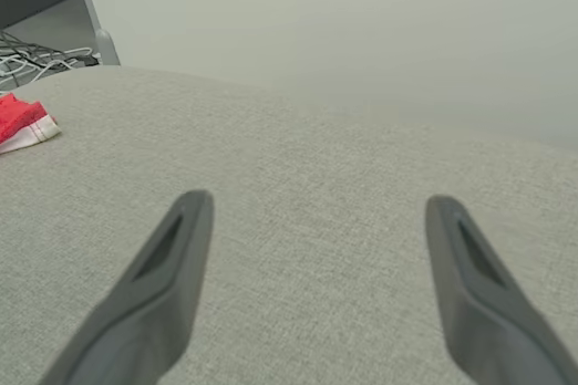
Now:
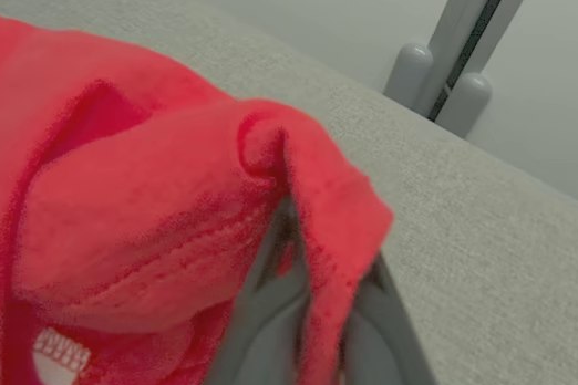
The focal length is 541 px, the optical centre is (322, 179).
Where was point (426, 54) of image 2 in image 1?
out of view
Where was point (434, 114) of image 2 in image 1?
out of view
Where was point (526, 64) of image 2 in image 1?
out of view
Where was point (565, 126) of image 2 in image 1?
out of view
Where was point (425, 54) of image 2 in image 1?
out of view
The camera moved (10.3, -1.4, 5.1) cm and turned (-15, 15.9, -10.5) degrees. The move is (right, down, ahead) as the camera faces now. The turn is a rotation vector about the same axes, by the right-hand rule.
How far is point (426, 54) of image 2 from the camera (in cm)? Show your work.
Same point in image 1: out of view, so can't triangulate
Depth ≈ 57.0 cm
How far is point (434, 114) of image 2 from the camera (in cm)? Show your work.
Same point in image 1: out of view, so can't triangulate
Depth ≈ 61.3 cm
